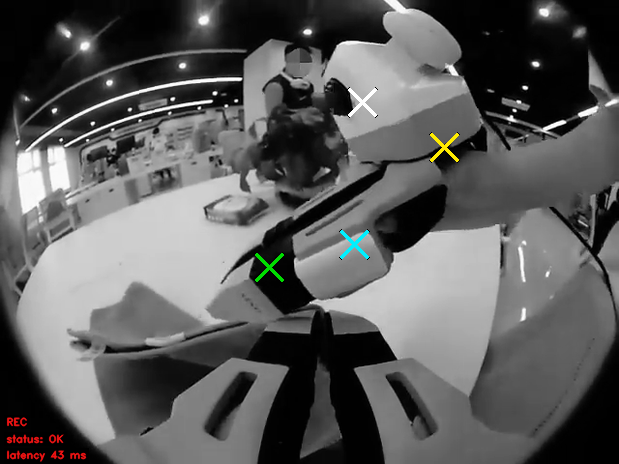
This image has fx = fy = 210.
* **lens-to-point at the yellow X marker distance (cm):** 7.0
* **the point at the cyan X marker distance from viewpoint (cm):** 6.9
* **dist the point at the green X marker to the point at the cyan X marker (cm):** 3.5
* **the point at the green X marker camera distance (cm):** 8.0
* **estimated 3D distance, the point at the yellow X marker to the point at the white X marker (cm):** 4.0
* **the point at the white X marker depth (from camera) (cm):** 7.5
